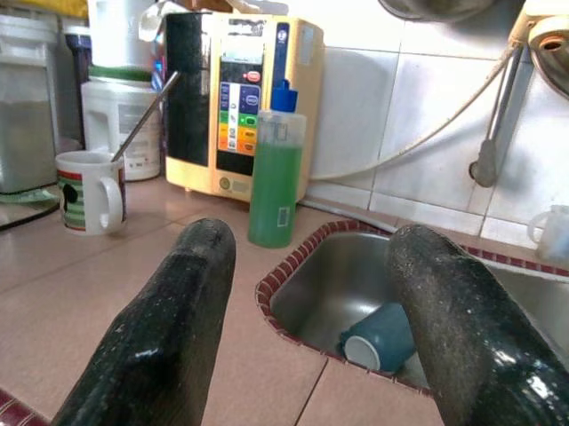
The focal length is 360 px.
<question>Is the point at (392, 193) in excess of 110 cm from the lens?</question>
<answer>No.</answer>
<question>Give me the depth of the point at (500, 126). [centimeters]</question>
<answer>52.8 cm.</answer>
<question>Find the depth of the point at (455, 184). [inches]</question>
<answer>23.6 in.</answer>
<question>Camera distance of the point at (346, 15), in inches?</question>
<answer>23.8 in.</answer>
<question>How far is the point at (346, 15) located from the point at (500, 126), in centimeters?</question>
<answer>31.2 cm.</answer>
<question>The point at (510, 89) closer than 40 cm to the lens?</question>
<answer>No.</answer>
